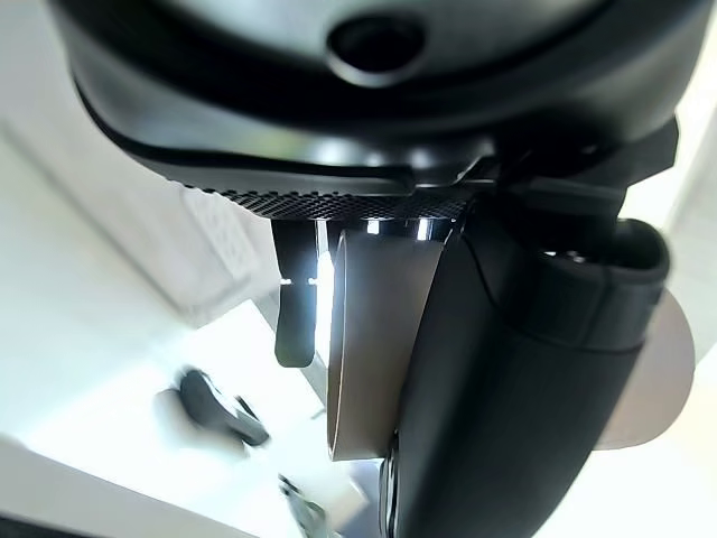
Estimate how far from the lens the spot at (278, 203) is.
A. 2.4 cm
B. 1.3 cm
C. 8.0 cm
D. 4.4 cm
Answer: C
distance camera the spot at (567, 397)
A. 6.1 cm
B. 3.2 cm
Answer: A
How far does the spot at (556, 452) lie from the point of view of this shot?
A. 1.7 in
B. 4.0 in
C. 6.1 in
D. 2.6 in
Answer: D
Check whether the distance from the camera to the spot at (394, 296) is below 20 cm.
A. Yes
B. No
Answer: A
